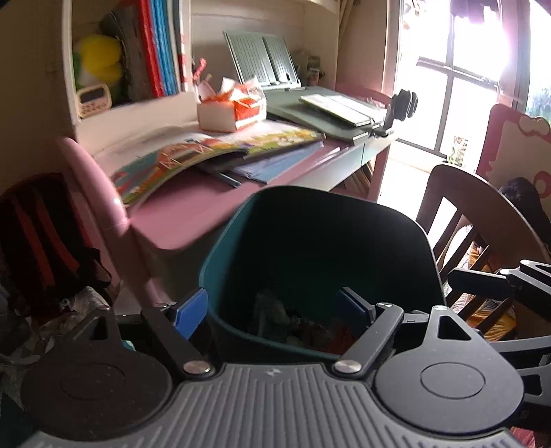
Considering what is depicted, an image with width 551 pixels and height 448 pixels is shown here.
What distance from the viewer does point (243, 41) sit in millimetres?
669

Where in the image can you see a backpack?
[37, 237]

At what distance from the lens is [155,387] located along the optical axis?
0.047m

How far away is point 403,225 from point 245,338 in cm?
24.7

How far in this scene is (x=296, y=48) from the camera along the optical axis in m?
0.982

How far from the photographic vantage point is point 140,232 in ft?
0.833

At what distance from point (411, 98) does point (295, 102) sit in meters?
0.305

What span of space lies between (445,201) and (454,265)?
12.7cm

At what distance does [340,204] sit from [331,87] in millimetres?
984

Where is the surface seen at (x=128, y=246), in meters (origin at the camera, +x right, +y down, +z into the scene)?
(-0.172, 0.020, 0.272)

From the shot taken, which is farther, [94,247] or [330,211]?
[94,247]

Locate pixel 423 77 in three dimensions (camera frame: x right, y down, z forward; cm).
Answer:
(151.4, -152.2, 190.8)

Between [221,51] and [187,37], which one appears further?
[221,51]

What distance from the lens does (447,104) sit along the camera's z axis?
189.7 cm

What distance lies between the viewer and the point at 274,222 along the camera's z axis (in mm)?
344

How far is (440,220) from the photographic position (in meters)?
0.461

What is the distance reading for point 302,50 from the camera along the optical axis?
3.313 feet

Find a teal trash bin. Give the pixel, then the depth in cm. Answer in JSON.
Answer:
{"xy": [241, 220], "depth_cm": 28.8}

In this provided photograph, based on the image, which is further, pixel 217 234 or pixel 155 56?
pixel 155 56
